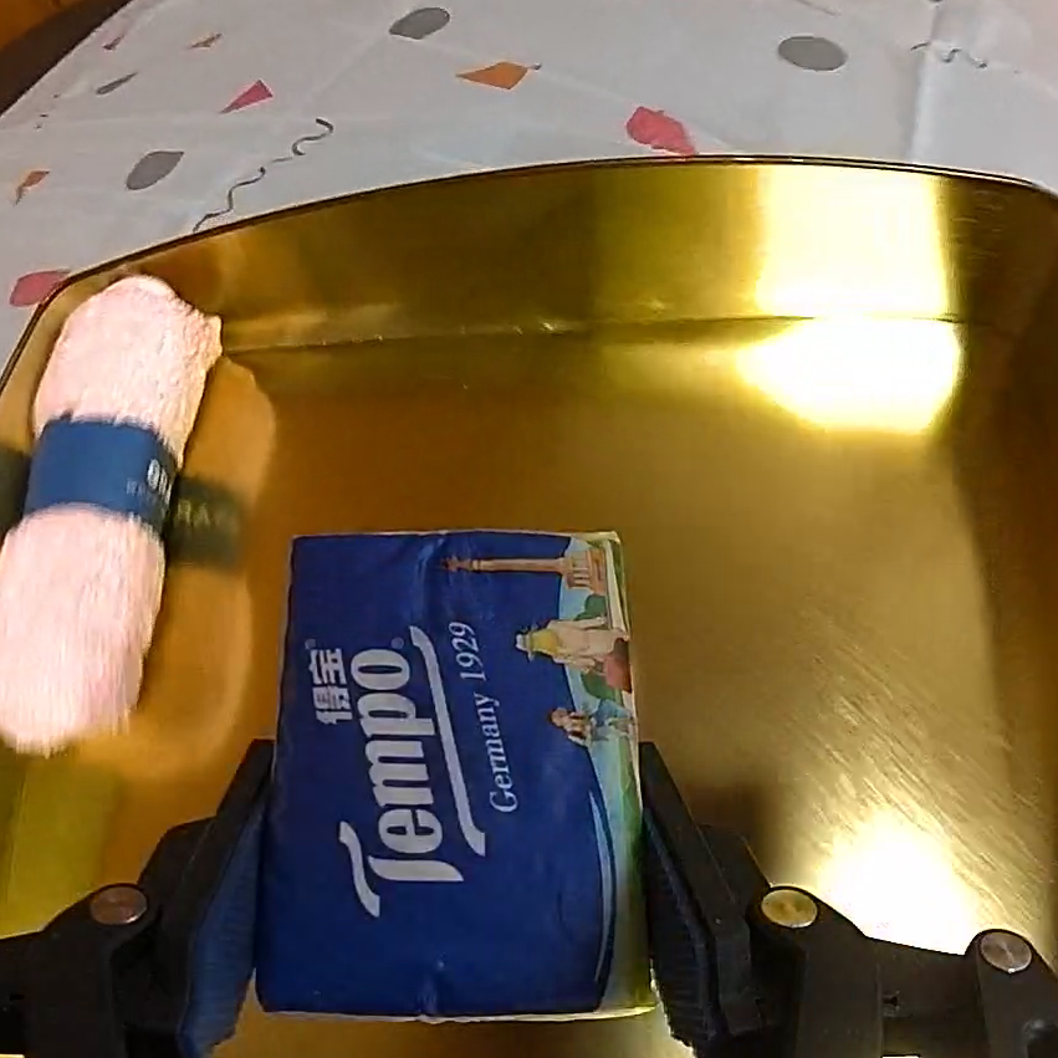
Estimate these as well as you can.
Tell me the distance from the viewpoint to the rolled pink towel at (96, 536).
It's roughly 165 millimeters from the lens.
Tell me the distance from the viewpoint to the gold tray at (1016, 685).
It's roughly 131 millimeters from the lens.
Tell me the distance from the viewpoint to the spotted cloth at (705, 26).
It's roughly 246 millimeters from the lens.
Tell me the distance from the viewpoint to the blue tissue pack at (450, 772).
It's roughly 97 millimeters from the lens.
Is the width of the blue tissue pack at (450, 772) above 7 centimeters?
no
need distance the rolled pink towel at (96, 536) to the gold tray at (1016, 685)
Just about 210 millimeters.
